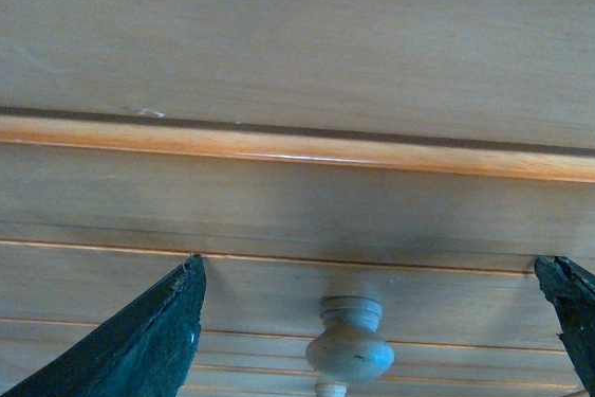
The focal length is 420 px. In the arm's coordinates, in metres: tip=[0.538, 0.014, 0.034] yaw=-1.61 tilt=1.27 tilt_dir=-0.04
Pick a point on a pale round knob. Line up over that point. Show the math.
Pale round knob: pixel (351, 349)
Spot straight below the gripper: (368, 263)
Gap right in the picture ≈ -0.003 m
Gap up in the picture ≈ -0.012 m
Picture right, in the arm's axes = (cos(yaw), sin(yaw)) = (cos(-1.61), sin(-1.61)) = (-0.039, -0.999)
Picture up, in the arm's axes = (-sin(yaw), cos(yaw)) = (0.999, -0.039)
Move = gap right × picture right + gap up × picture up = -0.003 × (-0.039, -0.999) + (-0.012) × (0.999, -0.039) = (-0.012, 0.003) m
Target = tip + move = (0.538, 0.014) + (-0.012, 0.003) = (0.526, 0.017) m
Length of the move = √((-0.012)² + 0.003²) = 0.012 m
Lined up already (within 0.02 m)? 0.012 < 0.02, so yes
